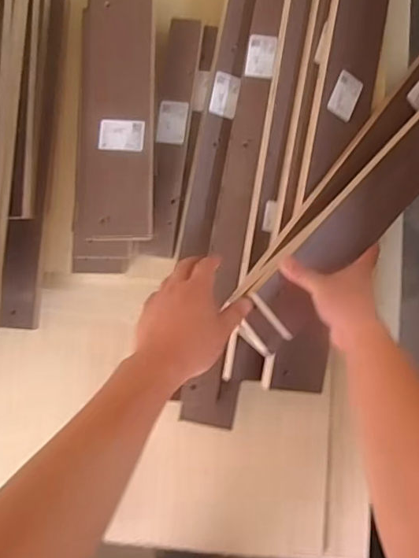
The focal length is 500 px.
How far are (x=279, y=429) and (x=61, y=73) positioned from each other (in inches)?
25.29

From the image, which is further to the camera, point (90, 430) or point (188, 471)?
point (188, 471)

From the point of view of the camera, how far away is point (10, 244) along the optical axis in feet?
2.372

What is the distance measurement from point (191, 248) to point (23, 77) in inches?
13.97

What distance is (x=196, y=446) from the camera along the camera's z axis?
0.786 meters

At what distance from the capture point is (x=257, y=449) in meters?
0.777

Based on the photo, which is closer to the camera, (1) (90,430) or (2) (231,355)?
(1) (90,430)

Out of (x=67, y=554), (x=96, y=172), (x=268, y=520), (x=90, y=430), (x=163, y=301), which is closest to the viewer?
(x=67, y=554)

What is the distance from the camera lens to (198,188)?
71.4 centimetres

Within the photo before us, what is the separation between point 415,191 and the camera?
2.258 ft

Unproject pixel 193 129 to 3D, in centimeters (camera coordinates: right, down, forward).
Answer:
(-2.4, -22.1, 71.8)

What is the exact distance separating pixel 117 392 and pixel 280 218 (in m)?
0.363

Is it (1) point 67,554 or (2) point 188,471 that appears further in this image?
(2) point 188,471

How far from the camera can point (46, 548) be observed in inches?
13.63

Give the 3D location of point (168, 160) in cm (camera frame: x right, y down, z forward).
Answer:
(-5.9, -17.4, 71.4)

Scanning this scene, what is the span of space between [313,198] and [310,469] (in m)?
0.400

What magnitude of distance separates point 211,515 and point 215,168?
52.1 cm

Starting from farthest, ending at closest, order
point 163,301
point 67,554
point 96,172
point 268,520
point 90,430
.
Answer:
point 268,520, point 96,172, point 163,301, point 90,430, point 67,554

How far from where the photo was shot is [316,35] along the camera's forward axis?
682 millimetres

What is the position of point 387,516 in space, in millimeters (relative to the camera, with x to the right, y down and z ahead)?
(135, 178, 394)

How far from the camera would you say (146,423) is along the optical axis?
418mm

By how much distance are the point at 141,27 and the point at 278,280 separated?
40.2cm

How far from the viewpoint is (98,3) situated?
684 millimetres
